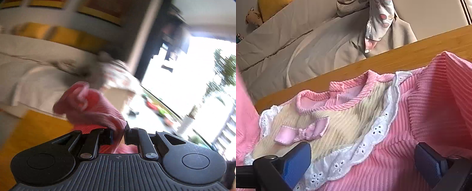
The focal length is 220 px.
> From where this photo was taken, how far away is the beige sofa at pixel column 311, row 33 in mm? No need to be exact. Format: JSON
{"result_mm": 1230}
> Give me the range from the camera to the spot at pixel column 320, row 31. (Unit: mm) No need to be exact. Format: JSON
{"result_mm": 1193}
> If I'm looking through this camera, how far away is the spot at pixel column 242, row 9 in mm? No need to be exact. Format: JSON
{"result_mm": 1949}
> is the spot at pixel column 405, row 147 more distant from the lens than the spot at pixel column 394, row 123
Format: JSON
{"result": false}
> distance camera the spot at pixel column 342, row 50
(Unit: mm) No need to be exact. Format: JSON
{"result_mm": 897}
